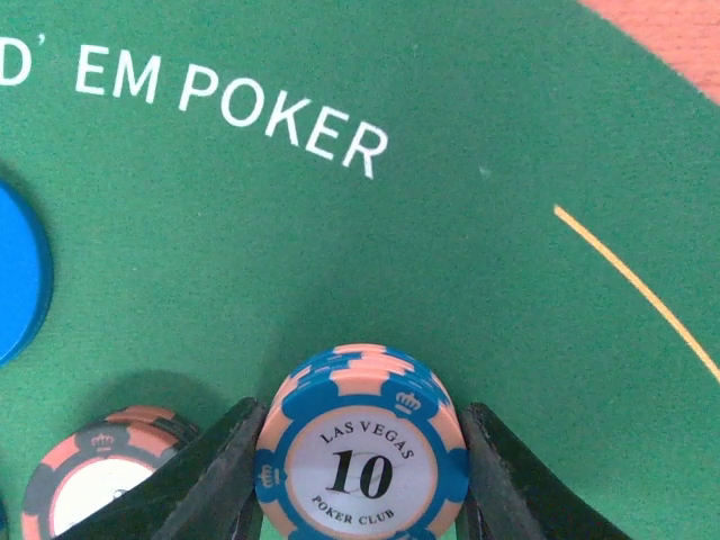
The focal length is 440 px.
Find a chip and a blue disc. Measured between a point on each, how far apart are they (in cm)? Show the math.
Chip: at (101, 461), depth ≈ 8.8 cm
Blue disc: at (26, 261), depth ≈ 9.4 cm
Gap in the image plane ≈ 4.5 cm
Depth gap = 9.4 − 8.8 = 0.6 cm
Straight-line distance = √(gap in the image plane² + depth gap²) = √(4.5² + 0.6²) = 4.5 cm
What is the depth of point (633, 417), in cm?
9.4
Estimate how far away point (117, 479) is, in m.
0.088
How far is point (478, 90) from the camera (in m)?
0.092
